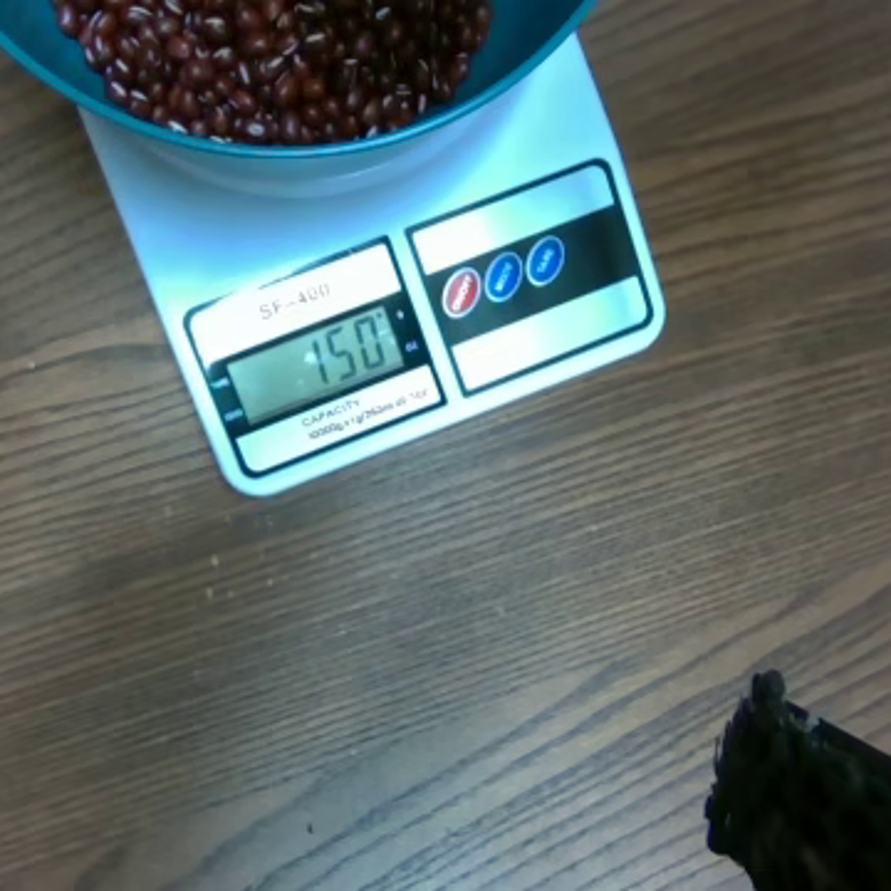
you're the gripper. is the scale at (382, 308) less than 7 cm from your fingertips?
No.

